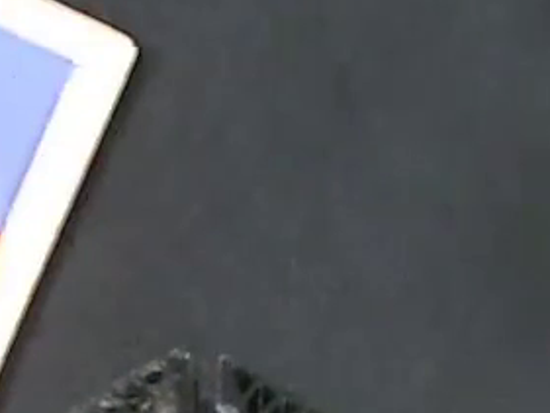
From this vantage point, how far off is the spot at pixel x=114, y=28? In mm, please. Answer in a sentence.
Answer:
The estimated depth of the spot at pixel x=114, y=28 from the camera is 227 mm.
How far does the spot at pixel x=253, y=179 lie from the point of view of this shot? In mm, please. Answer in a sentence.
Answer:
The distance between the lens and the spot at pixel x=253, y=179 is 236 mm.
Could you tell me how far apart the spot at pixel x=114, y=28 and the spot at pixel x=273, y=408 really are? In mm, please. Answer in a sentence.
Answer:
As the crow flies, the spot at pixel x=114, y=28 to the spot at pixel x=273, y=408 is 137 mm.
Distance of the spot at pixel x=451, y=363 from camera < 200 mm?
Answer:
no
